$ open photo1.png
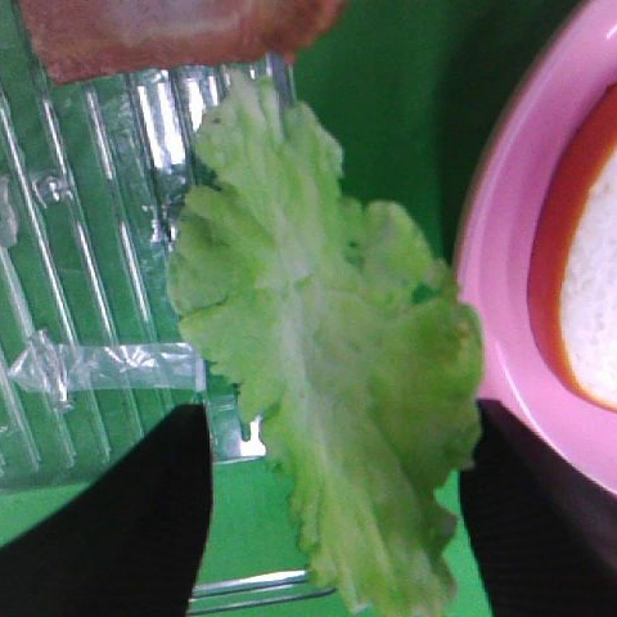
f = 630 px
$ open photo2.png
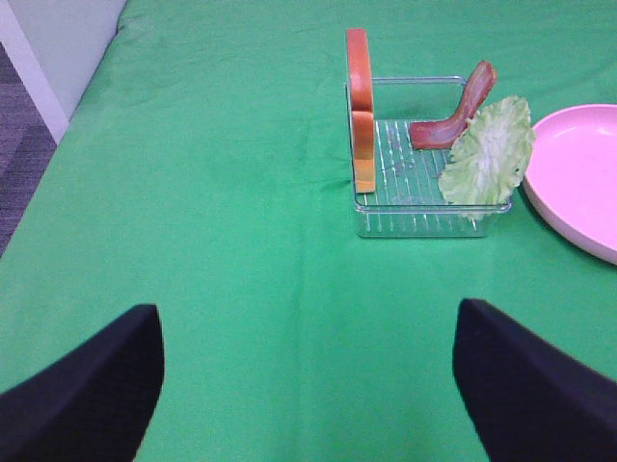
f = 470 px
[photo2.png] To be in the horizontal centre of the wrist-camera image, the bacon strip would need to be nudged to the left.
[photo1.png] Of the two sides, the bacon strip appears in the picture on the left.
